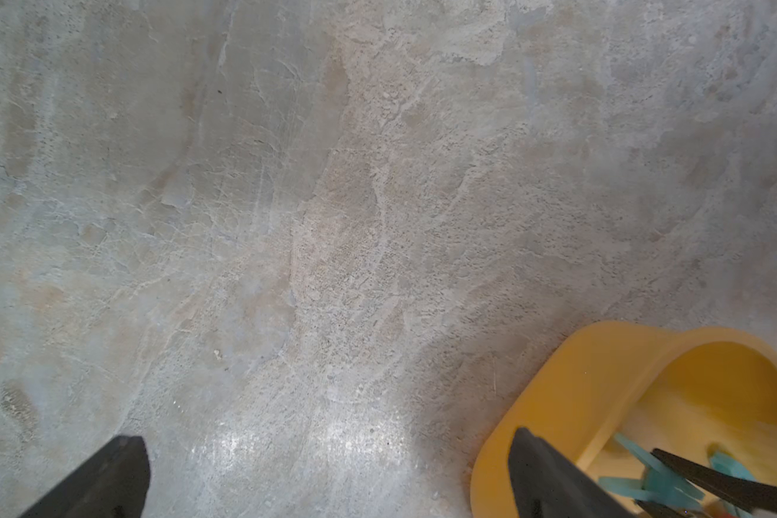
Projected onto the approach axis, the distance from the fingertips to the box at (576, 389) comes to 0.07 m.
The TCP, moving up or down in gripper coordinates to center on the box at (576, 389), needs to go 0.06 m down.
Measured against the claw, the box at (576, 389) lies right.
